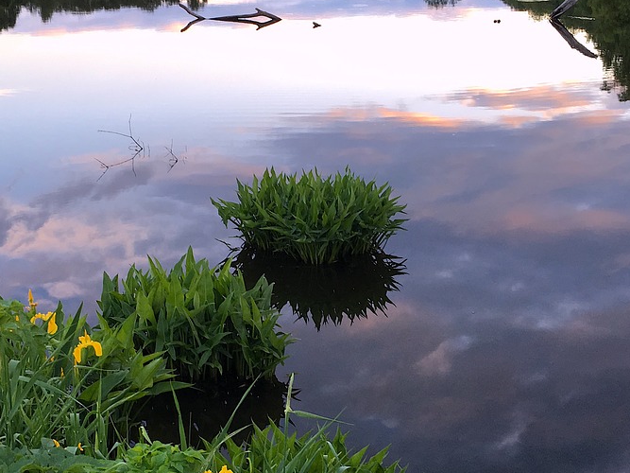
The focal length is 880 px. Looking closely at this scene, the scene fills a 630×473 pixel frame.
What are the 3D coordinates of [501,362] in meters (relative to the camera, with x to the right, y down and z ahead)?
(1.26, 0.86, 5.93)

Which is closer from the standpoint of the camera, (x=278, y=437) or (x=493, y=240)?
(x=278, y=437)

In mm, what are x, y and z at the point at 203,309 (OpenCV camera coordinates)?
(-676, 447, 5326)

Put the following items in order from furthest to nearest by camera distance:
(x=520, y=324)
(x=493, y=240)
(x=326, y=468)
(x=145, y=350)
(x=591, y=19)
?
1. (x=591, y=19)
2. (x=493, y=240)
3. (x=520, y=324)
4. (x=145, y=350)
5. (x=326, y=468)

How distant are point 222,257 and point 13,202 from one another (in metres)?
3.20

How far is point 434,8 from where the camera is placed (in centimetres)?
3136

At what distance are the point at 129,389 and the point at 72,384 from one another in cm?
32

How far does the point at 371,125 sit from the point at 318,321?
738cm

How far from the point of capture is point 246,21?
2653 centimetres

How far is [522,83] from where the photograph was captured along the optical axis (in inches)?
659

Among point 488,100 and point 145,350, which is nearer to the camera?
point 145,350

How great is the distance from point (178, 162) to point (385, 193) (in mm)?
4634

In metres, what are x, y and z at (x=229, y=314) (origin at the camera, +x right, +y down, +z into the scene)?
(-0.52, 0.48, 5.34)

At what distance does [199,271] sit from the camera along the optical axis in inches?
217

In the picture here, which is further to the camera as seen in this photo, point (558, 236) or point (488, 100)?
point (488, 100)

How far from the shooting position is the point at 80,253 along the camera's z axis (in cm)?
827

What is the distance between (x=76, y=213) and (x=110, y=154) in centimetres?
293

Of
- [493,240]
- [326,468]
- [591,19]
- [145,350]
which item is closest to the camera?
[326,468]

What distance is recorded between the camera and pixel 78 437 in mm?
3141

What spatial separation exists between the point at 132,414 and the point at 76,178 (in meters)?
6.43

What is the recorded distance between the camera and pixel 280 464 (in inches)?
126

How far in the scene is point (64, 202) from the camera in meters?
9.92

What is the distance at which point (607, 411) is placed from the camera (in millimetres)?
5189
